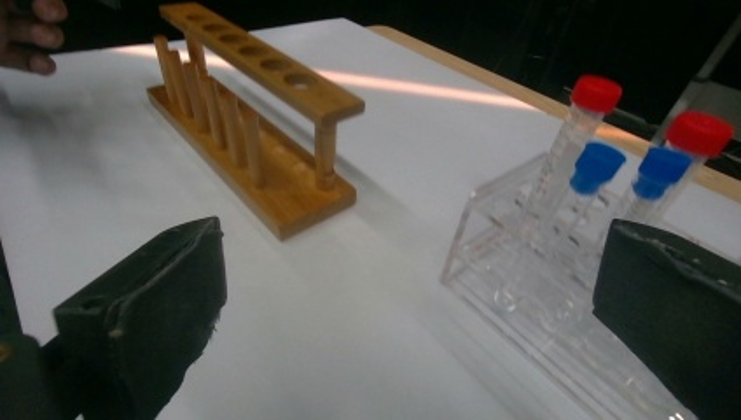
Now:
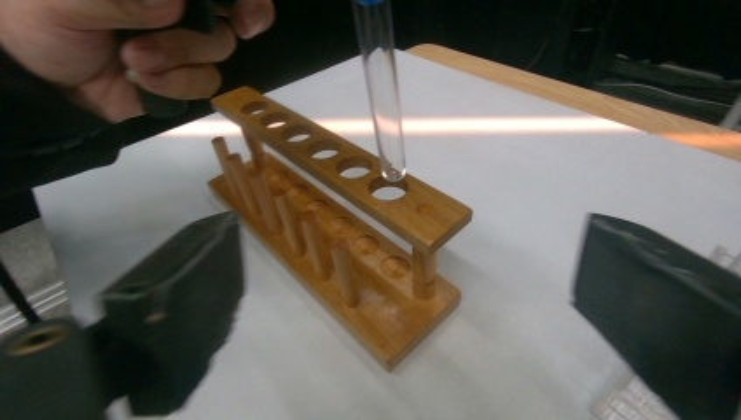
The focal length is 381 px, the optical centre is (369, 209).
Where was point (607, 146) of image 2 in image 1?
[511, 117]
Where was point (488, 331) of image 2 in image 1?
[374, 224]
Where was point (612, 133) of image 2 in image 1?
[517, 110]
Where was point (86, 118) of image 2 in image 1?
out of view
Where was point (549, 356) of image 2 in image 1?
[419, 245]
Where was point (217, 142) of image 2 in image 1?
[159, 41]
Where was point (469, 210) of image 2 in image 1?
[362, 102]
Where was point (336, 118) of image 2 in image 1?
hidden
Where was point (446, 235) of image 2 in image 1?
[338, 114]
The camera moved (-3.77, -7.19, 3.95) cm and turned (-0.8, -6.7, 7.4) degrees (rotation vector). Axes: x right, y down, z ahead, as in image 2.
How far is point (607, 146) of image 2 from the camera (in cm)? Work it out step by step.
In image 1: (511, 117)
Lens distortion: small
With the camera's turn undone = (511, 117) rotated by (0.8, 6.7, -7.4) degrees = (550, 85)
Parallax in y = 85 - 146 = -61 px
Pixels from centre = 85 - 209 = -124 px
Depth = (focal length * move down - pixels from centre * move ahead) / parallax = (381 * (-7.19) - (-124) * 3.95) / (-61) = (-2739.39 - (-489.8)) / (-61) = -2249.59 / (-61) = 36.9 cm
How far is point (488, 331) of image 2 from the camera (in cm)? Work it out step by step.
In image 1: (374, 224)
Lens distortion: small
With the camera's turn undone = (374, 224) rotated by (0.8, 6.7, -7.4) degrees = (420, 215)
Parallax in y = 215 - 331 = -116 px
Pixels from centre = 215 - 209 = 6 px
Depth = (focal length * move down - pixels from centre * move ahead) / parallax = (381 * (-7.19) - 6 * 3.95) / (-116) = (-2739.39 - 23.7) / (-116) = -2763.09 / (-116) = 23.8 cm
